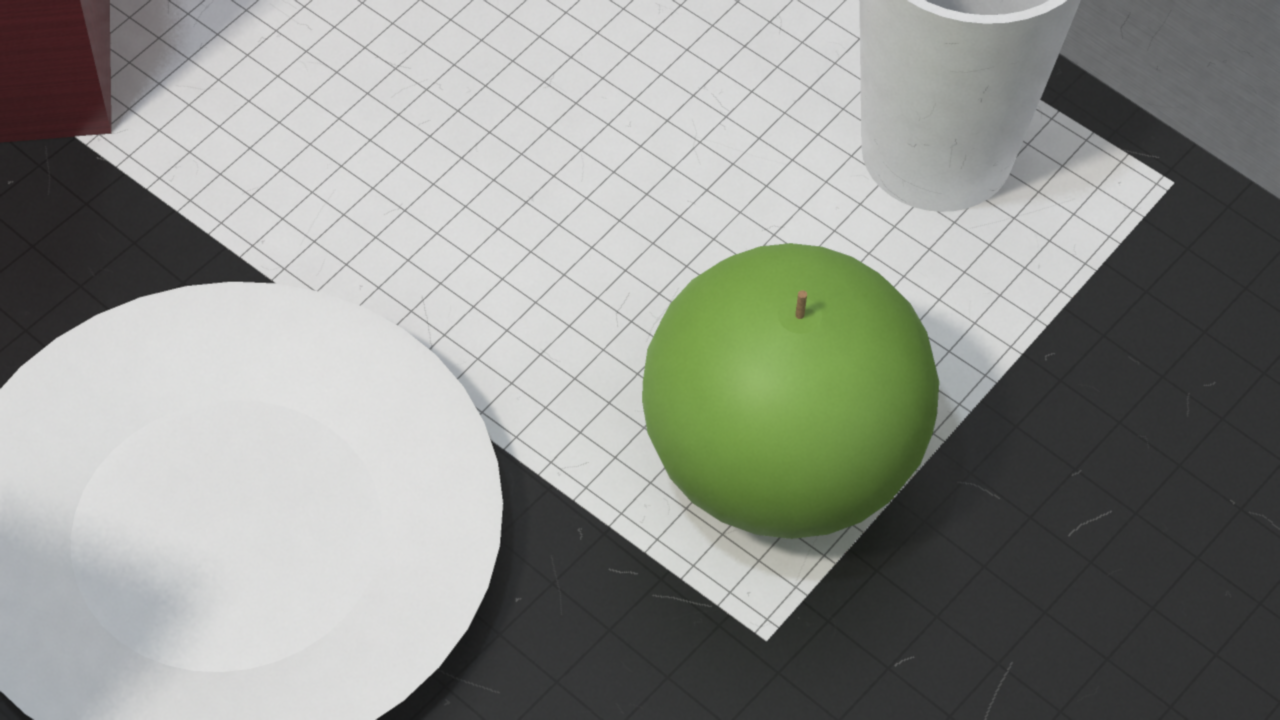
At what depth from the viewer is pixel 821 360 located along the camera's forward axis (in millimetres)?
718

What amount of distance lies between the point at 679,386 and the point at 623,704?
9.2cm

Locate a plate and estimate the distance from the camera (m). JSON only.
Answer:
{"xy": [237, 512], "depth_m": 0.770}

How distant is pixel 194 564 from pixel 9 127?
0.17m

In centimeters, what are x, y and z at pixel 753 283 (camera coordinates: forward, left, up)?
(73.1, -3.1, 2.1)

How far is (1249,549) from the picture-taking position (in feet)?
2.55

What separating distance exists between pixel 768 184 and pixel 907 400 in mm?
138

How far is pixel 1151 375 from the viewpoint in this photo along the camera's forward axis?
0.81 meters

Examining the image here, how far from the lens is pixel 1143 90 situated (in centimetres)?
180.0

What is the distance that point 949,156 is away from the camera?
0.81 m

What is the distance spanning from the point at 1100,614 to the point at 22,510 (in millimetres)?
309

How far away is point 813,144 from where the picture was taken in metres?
0.85

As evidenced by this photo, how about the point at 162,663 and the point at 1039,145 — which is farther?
the point at 1039,145

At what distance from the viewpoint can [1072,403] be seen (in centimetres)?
80.2

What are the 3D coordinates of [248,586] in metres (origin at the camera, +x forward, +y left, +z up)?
(0.757, 0.111, -0.064)

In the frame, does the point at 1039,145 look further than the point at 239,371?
Yes

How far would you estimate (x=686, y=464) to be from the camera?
73.4 cm

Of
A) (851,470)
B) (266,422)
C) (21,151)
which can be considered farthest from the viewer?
(21,151)
